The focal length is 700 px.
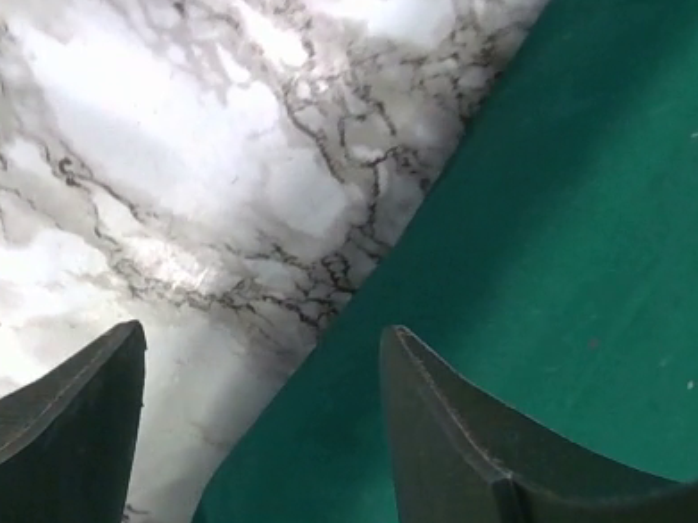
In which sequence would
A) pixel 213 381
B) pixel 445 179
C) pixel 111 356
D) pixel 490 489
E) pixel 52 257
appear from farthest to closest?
pixel 213 381 → pixel 445 179 → pixel 52 257 → pixel 111 356 → pixel 490 489

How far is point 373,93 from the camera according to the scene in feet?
0.734

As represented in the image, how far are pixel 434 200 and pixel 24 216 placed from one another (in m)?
0.125

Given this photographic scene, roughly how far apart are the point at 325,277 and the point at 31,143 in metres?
0.106

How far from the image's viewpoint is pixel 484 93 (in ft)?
0.786

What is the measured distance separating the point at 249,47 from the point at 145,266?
7.5 cm

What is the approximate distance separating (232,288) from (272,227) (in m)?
0.025

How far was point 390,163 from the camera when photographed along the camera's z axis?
237 millimetres

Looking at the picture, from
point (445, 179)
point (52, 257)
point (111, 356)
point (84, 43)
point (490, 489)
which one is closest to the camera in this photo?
point (490, 489)

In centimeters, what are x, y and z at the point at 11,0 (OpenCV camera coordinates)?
(-8.7, -6.8, 17.3)

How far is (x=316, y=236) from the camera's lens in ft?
0.780

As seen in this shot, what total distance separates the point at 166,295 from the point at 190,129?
0.183ft

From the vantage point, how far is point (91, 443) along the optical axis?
0.108 m

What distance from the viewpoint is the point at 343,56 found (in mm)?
215

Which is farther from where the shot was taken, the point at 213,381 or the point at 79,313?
the point at 213,381

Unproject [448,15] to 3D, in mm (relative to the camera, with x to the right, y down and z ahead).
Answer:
(31, -78, 222)

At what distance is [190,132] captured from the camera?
0.206 meters

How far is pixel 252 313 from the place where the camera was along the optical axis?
24.1cm

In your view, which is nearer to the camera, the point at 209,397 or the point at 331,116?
the point at 331,116

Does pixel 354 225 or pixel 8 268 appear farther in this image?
pixel 354 225

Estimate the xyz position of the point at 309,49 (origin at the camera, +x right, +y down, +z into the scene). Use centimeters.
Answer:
(-1.2, -6.4, 20.9)

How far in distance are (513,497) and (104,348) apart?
0.085 metres

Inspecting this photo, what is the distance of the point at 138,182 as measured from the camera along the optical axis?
0.676ft
